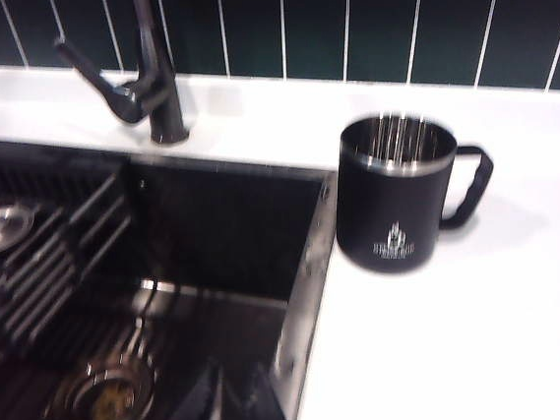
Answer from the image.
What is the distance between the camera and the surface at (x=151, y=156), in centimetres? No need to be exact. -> roughly 53 cm
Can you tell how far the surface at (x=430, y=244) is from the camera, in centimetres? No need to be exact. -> roughly 37 cm
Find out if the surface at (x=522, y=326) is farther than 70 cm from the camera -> no
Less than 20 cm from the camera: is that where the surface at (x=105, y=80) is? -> no
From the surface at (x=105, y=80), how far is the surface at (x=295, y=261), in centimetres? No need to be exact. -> roughly 30 cm
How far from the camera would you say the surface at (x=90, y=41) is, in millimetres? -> roughly 611 mm
